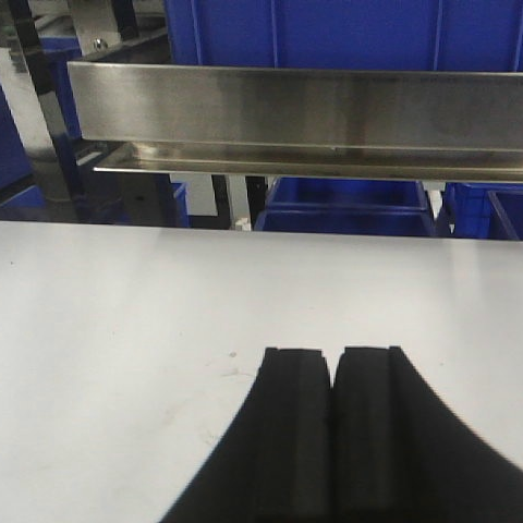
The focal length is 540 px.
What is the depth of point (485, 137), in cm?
47.5
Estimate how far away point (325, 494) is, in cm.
7.5
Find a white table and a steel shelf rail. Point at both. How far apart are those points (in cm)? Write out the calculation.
White table: at (116, 316), depth ≈ 46.5 cm
Steel shelf rail: at (365, 108), depth ≈ 47.0 cm
Difference across the image ≈ 28.0 cm
Depth difference = 47.0 - 46.5 = 0.5 cm
Total distance = √(difference across the image² + depth difference²) = √(28.0² + 0.5²) = 28.0 cm
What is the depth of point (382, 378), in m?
0.102
